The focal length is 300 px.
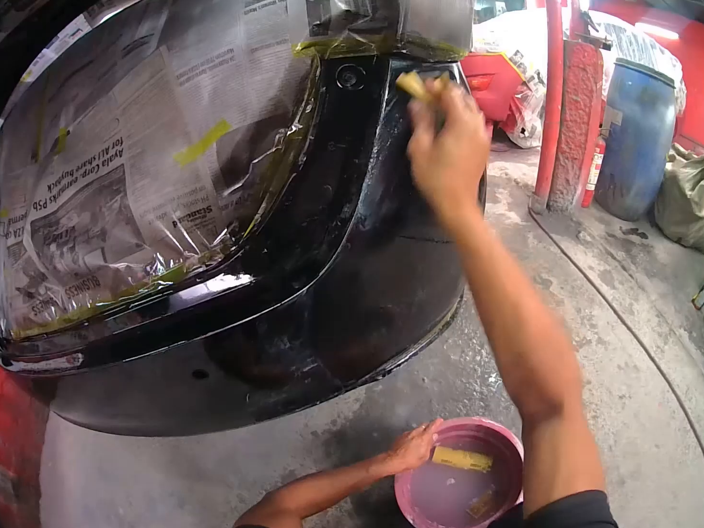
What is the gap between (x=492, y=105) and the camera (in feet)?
5.999

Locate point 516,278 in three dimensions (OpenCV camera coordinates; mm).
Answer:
(145, 13, 231)

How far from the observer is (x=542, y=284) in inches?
43.52

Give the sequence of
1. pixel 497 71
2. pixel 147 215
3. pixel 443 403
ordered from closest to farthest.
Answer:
pixel 147 215
pixel 443 403
pixel 497 71

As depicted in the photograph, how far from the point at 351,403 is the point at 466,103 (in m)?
0.845

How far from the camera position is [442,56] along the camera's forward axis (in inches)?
10.99

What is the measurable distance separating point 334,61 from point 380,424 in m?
0.851

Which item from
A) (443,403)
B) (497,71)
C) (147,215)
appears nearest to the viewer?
(147,215)

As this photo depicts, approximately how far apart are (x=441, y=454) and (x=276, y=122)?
0.707 m

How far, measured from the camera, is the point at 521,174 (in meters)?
1.806

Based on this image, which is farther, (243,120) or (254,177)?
(254,177)

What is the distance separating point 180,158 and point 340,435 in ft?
2.594

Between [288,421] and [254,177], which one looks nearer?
[254,177]

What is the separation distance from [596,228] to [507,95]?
131.3 centimetres

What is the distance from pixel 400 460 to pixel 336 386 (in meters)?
0.204

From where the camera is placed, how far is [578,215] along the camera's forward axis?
134.2 cm

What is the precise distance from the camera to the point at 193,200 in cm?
29.6

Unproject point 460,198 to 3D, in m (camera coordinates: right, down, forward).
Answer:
(0.095, -0.058, 0.242)

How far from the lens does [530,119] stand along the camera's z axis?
2.066m

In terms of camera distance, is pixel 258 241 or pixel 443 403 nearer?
pixel 258 241

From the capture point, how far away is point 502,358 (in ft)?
0.785

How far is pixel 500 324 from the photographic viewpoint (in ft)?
0.780

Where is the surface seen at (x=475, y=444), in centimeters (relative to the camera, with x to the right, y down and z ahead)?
(27.2, 41.1, 53.0)
